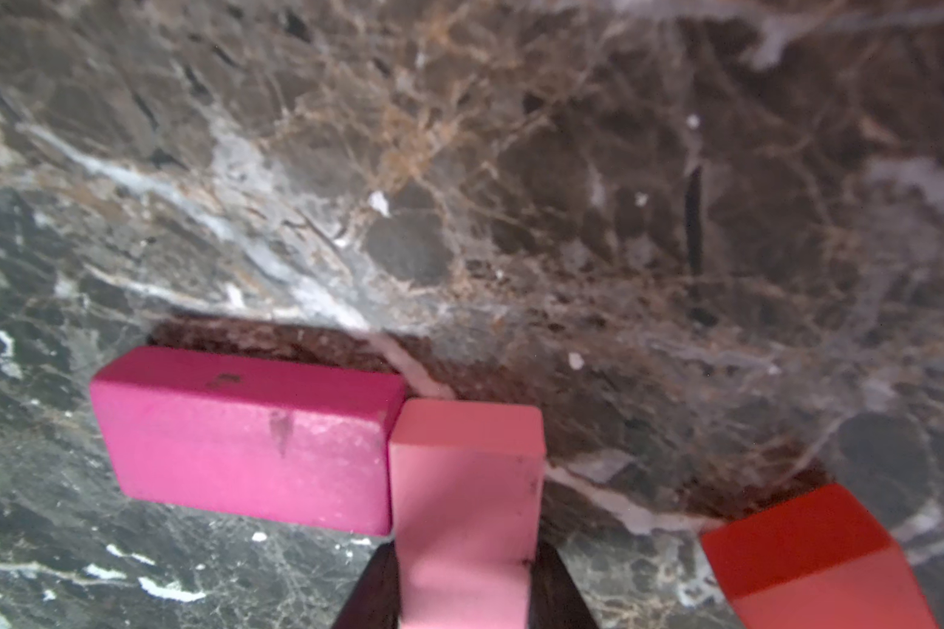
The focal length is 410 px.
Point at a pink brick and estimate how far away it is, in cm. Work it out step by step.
Position in the image: (465, 503)
Edge pixels: (393, 531), (537, 541)
Apparent size = sqrt((537 - 393)**2 + (541 - 531)**2) = 144 px
Real size ~ 2.9 cm
Distance = focal length * real size / apparent size = 410 * 2.9 / 144 = 8.3 cm
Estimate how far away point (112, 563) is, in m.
0.124
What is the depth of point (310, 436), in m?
0.077
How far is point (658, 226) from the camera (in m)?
0.070
